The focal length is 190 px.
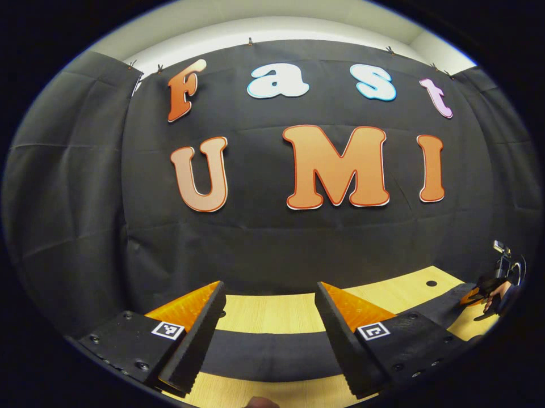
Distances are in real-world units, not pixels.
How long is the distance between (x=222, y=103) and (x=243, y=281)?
2.664ft

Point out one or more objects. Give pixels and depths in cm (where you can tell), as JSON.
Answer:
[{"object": "black cloth wall", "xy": [271, 243], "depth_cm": 63.5}, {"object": "jeans", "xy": [271, 354]}]

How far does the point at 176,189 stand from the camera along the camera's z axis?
0.658 m

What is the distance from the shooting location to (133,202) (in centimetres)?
66.0

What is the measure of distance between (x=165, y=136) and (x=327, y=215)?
2.457 ft

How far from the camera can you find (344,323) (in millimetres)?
76

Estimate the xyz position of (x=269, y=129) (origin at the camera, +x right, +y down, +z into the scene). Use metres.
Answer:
(-0.008, -0.291, 0.576)

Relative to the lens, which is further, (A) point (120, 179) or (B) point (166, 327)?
(A) point (120, 179)

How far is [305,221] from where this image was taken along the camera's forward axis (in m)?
0.607

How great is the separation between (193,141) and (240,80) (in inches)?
13.72

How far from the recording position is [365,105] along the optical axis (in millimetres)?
515

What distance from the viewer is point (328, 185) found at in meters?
0.571

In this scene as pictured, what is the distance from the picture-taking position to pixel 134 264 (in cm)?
64.2

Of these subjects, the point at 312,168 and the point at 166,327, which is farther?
the point at 312,168

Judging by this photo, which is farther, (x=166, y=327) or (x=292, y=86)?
(x=292, y=86)

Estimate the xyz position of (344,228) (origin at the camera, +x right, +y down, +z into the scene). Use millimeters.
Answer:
(253, 97, 594)

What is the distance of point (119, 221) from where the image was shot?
1.998 feet

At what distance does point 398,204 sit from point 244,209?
0.579 m
